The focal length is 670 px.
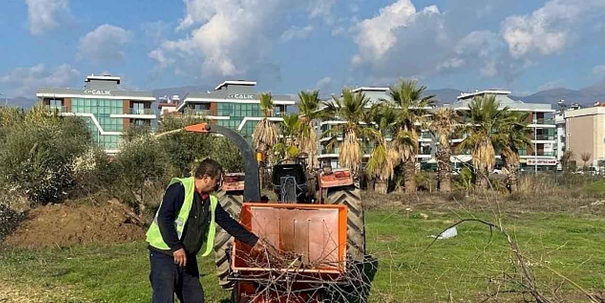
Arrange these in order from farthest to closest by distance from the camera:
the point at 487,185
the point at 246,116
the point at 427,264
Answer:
the point at 246,116 > the point at 427,264 > the point at 487,185

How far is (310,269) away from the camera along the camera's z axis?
6.59m

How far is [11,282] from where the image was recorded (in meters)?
10.1

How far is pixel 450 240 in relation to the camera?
14.5 m

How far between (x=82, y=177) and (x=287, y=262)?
1520 cm

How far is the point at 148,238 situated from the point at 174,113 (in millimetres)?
38523

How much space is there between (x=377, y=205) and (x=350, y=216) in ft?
53.2

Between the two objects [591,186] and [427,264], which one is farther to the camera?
[591,186]

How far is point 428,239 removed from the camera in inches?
587

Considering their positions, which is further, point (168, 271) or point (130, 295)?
point (130, 295)

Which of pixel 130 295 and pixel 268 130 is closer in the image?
pixel 130 295

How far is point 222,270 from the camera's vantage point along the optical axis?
8.92 m

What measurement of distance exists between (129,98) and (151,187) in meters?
55.8

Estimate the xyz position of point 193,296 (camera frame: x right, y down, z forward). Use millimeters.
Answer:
(-1051, 1387, 6441)

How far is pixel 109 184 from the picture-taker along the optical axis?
66.6ft

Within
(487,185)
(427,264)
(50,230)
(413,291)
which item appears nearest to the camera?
(487,185)

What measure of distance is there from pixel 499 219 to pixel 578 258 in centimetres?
897

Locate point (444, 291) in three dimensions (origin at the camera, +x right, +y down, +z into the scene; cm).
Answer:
(182, 179, 859)

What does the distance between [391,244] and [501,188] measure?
2682 mm

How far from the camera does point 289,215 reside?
25.6 ft

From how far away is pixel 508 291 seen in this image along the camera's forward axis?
4.34 meters

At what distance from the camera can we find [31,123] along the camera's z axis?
23.0 metres

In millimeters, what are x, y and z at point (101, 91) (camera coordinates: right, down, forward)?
(-21958, -6595, 73375)
